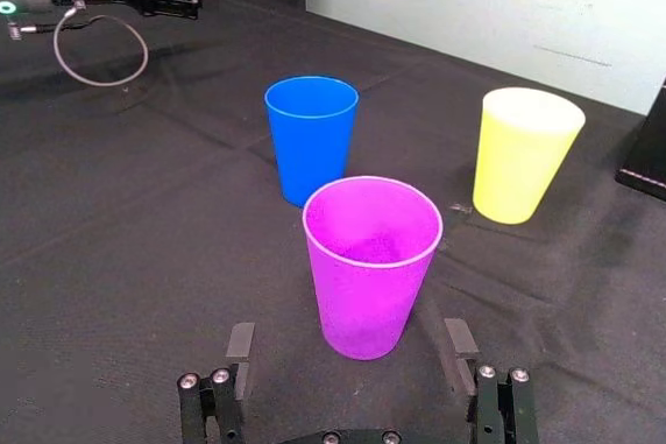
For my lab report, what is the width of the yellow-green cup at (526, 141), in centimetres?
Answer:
5.2 cm
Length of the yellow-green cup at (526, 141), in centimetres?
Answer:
9.3 cm
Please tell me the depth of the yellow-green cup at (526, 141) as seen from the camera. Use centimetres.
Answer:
28.2 cm
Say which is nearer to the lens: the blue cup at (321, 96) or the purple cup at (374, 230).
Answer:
the purple cup
